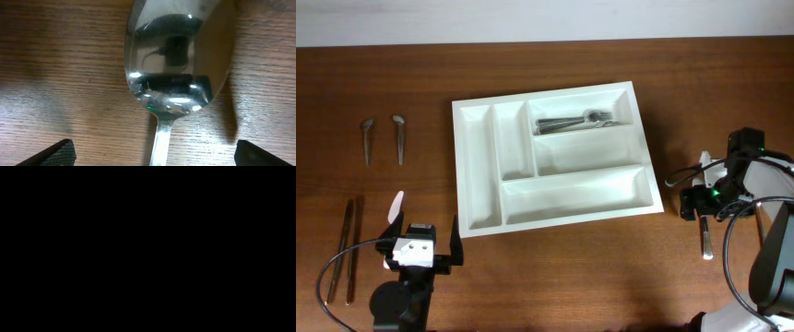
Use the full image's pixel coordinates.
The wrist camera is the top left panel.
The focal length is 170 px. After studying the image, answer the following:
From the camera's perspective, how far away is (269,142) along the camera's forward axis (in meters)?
0.10

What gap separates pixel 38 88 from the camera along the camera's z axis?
0.09 m

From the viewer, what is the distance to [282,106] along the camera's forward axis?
0.288 ft

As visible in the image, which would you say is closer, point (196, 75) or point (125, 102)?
point (196, 75)

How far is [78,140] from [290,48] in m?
0.12

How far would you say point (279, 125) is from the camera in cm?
9.3

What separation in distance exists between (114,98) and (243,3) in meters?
0.07

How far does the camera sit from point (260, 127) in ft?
0.31

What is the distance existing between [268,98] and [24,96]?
132 mm

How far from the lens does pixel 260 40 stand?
0.07 meters

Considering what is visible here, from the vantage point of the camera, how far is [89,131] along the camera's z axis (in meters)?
0.10

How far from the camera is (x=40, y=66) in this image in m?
0.09

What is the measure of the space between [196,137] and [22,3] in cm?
11.0

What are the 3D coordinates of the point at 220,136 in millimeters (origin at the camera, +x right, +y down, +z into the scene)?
(43, 32, 99)

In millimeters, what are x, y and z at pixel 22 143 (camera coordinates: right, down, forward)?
(-82, 40, 113)
